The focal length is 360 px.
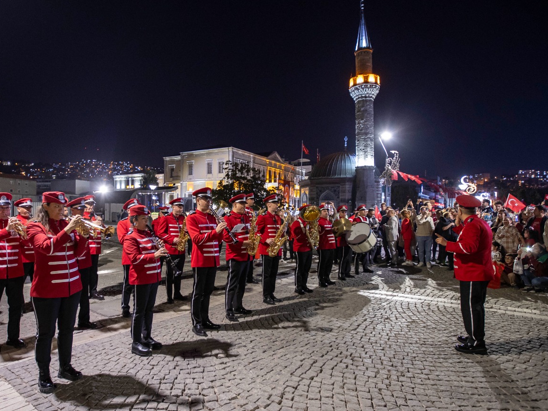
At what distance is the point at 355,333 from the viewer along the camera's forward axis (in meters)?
6.33

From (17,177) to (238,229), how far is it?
198 ft

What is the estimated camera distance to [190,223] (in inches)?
246

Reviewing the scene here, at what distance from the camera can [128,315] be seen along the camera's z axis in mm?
7004

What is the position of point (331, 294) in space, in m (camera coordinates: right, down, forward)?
(1.42, 2.28, 9.43)

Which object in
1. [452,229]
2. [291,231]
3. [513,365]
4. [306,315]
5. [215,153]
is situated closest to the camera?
[513,365]

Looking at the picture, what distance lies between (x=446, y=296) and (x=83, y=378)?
8.37 metres

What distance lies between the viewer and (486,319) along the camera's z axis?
7.51 meters

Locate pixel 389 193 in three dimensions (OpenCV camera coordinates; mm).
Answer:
(16563, -1717, 54977)

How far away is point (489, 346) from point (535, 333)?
125 centimetres

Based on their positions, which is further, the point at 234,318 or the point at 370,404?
the point at 234,318

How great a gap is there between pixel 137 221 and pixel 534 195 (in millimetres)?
77018

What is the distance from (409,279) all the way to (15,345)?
34.2 ft

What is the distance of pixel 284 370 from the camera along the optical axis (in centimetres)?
468

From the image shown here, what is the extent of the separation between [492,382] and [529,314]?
403 cm

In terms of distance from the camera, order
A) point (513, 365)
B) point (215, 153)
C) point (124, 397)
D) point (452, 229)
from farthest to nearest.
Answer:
point (215, 153), point (452, 229), point (513, 365), point (124, 397)

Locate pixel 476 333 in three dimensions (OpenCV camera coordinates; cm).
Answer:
(296, 190, 565)

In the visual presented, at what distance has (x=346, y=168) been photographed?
58.0 meters

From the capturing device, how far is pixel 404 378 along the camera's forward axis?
183 inches

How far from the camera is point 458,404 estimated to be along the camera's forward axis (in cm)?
408

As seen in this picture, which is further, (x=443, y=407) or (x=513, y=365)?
(x=513, y=365)

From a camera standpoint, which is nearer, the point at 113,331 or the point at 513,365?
the point at 513,365

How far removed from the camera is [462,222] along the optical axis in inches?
240
